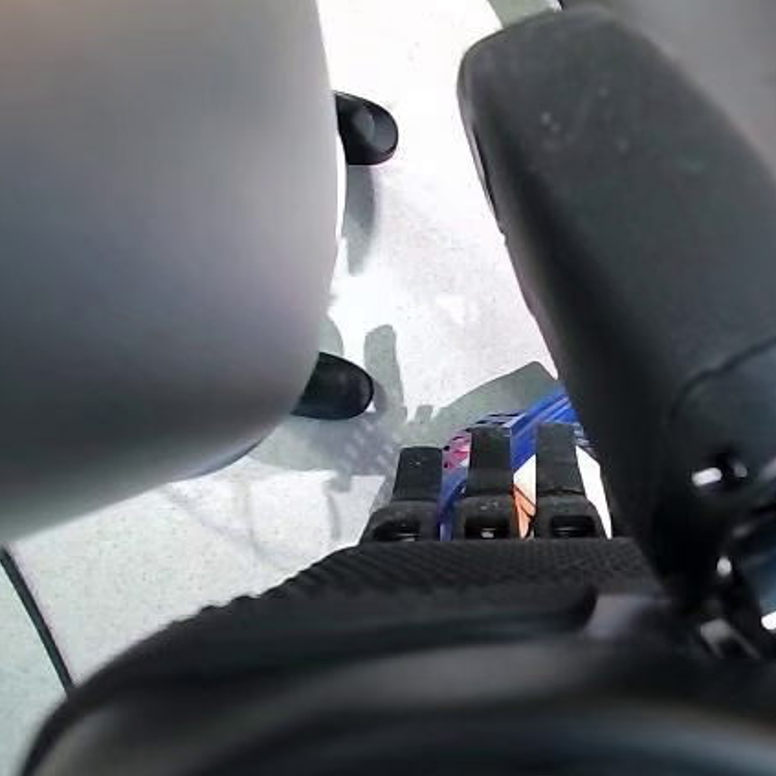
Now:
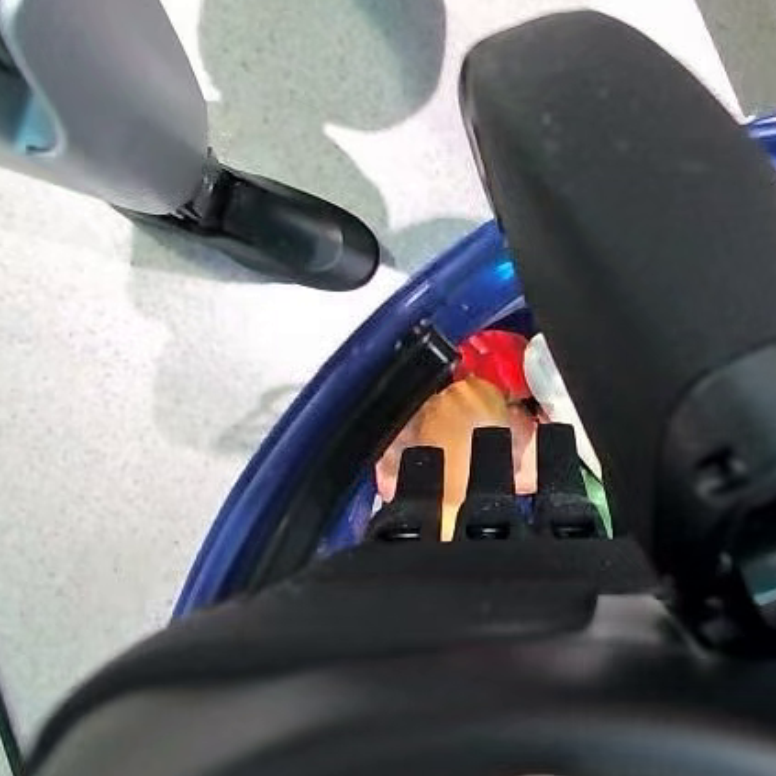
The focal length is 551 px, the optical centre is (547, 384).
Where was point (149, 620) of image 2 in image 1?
hidden
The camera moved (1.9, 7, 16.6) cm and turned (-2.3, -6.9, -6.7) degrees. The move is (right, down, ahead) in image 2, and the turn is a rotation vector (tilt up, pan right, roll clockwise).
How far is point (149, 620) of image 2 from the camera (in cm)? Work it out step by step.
Same point in image 1: hidden, so can't triangulate
Estimated depth ≈ 43.1 cm
